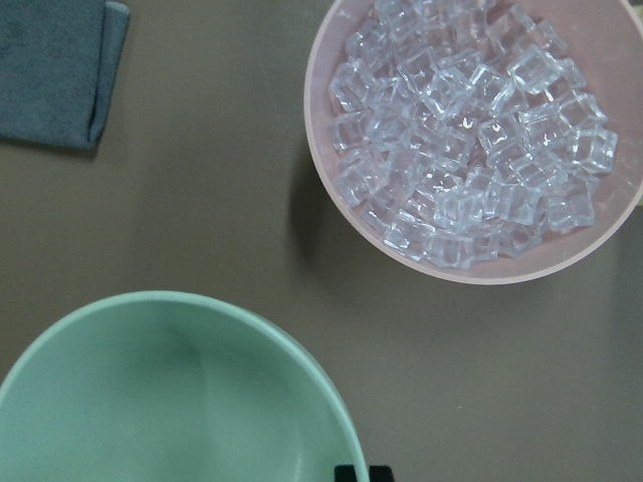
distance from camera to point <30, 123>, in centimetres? About 34.1 centimetres.
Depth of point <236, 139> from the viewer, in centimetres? About 35.1 centimetres.
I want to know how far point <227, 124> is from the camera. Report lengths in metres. About 0.351 metres.
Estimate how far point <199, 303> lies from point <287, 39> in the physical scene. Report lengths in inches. About 10.3 inches.
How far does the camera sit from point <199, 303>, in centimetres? About 15.8 centimetres.
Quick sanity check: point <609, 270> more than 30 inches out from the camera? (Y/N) N.
